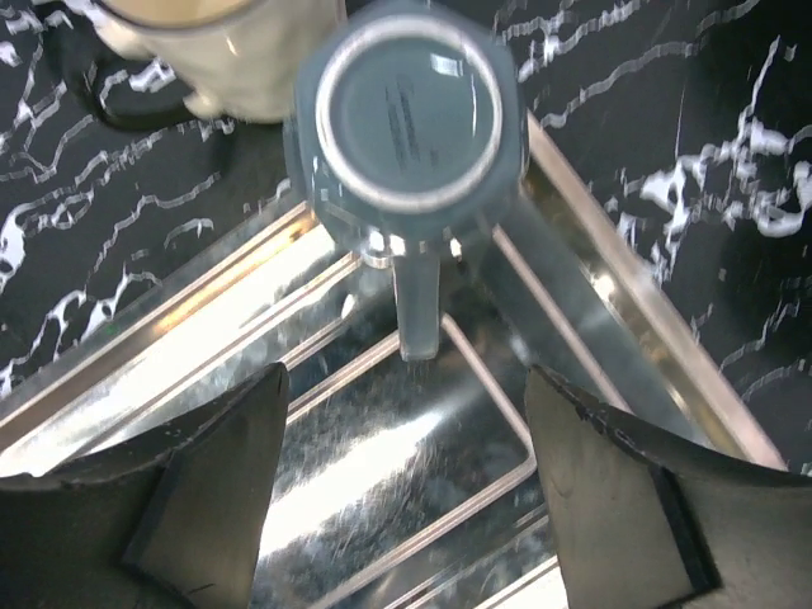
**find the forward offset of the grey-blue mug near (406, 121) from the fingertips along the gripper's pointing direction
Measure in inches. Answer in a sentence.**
In the pointing direction, the distance still to close between the jaws and the grey-blue mug near (406, 121) is 1.4 in.

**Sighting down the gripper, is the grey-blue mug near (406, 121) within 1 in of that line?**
no

